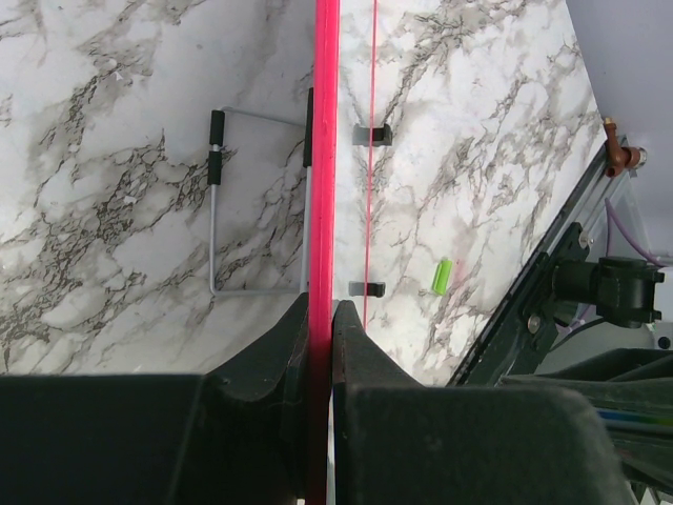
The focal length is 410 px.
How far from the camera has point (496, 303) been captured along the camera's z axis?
1.857 feet

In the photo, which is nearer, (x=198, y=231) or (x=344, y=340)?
(x=344, y=340)

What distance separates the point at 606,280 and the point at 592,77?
0.36 metres

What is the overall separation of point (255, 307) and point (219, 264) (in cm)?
5.1

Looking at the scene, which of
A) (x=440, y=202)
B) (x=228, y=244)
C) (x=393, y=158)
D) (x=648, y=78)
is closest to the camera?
(x=228, y=244)

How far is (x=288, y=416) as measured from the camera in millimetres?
66

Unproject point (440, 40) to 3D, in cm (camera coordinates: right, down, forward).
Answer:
(11.4, -24.5, 46.2)

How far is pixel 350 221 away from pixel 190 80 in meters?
0.19

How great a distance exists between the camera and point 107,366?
0.987 ft

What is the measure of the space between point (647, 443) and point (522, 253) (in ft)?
1.55

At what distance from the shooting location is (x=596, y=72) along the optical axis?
2.194 feet

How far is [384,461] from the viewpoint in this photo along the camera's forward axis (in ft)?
0.10

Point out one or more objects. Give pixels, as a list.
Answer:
- wire stand (215,168)

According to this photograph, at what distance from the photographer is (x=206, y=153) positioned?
1.074 ft

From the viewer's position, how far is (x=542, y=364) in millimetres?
643

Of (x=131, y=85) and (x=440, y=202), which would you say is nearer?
(x=131, y=85)

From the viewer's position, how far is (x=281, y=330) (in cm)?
10.6

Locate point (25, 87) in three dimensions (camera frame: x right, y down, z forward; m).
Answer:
(-0.201, -0.108, 0.261)
